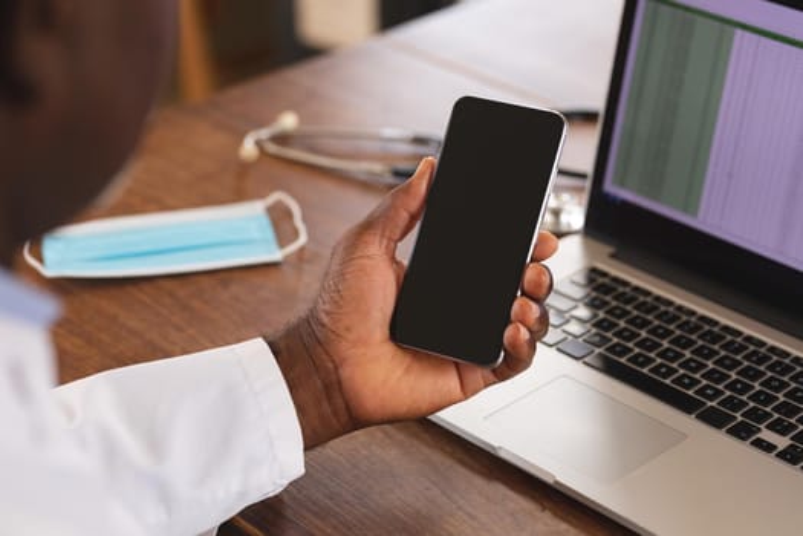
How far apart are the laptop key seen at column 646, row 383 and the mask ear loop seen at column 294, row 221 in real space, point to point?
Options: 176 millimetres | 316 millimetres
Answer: 316 millimetres
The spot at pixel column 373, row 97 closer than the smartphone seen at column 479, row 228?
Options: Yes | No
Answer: No
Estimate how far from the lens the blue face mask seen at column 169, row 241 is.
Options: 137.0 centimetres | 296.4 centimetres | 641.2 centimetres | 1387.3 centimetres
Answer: 137.0 centimetres
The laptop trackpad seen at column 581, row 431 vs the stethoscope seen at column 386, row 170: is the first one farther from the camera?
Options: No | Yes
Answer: No
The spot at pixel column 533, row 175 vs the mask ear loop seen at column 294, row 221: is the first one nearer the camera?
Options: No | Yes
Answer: Yes
